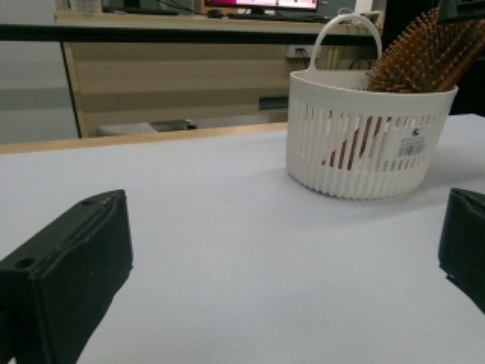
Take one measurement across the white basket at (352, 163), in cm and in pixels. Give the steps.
Real size ≈ 14.4 cm
Edges: (290, 85), (437, 141)
Size in the image = √((437 − 290)² + (141 − 85)²) = 157 px
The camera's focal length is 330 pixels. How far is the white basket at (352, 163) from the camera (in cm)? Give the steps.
Distance from the camera = focal length × real size ÷ size in the image = 330 × 14.4 ÷ 157 = 30.3 cm
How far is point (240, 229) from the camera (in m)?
0.259
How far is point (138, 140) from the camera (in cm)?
47.8
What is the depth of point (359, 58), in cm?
157.8
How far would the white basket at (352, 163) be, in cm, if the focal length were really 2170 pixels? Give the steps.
Distance from the camera = focal length × real size ÷ size in the image = 2170 × 14.4 ÷ 157 = 199.0 cm
